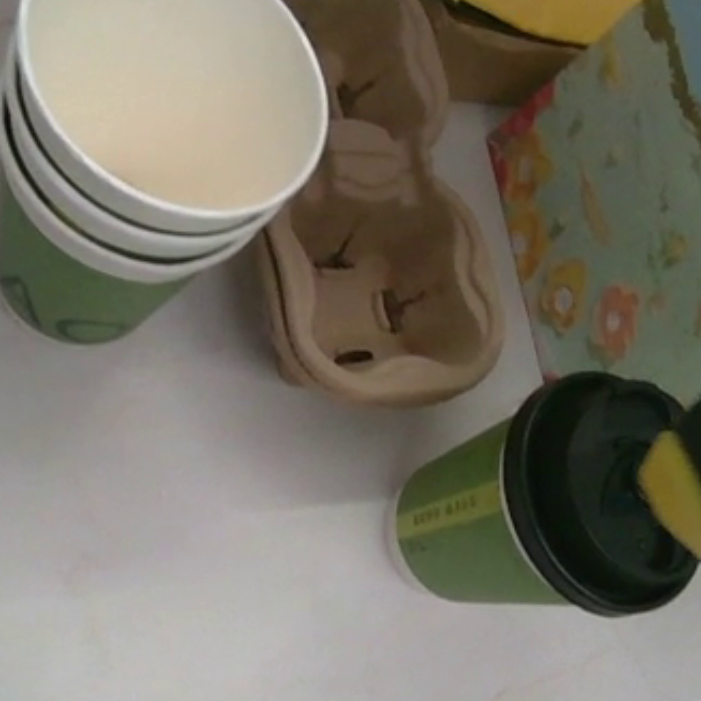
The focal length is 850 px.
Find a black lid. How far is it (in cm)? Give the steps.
Position in the image: (582, 436)
Edges: (585, 373), (609, 614)
Size in pixels = √((609 − 585)² + (614 − 373)²) = 242 px
Real size ≈ 8.5 cm
Distance from the camera = focal length × real size / size in pixels = 850 × 8.5 / 242 = 29.9 cm
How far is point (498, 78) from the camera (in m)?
0.45
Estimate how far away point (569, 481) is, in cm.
27.5
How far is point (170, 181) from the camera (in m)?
0.32
